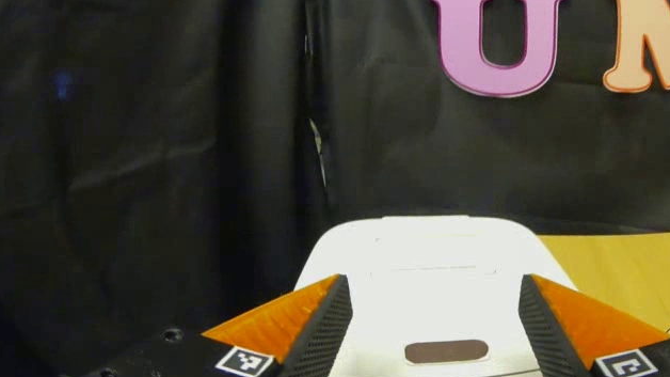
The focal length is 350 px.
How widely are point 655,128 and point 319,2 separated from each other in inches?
31.78

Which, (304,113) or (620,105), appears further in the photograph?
(304,113)

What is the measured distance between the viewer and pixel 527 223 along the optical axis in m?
0.684

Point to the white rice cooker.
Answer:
[436,319]

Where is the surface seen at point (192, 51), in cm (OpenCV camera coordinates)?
(-25.2, -23.3, 49.2)

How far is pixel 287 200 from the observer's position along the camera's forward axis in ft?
2.475

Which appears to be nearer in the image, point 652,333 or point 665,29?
point 652,333

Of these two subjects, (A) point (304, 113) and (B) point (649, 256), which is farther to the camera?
(A) point (304, 113)

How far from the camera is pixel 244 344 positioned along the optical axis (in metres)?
0.101

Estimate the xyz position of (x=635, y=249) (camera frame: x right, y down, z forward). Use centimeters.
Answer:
(53.5, 16.3, 44.7)

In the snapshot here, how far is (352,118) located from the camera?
2.416 feet

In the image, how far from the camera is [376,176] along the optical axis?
0.788 meters

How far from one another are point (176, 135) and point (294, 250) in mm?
420

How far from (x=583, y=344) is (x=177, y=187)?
556mm

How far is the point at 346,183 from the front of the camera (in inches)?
31.79

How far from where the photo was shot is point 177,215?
1.718ft

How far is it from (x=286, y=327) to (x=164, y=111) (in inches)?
18.77

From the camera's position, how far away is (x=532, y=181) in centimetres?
63.8
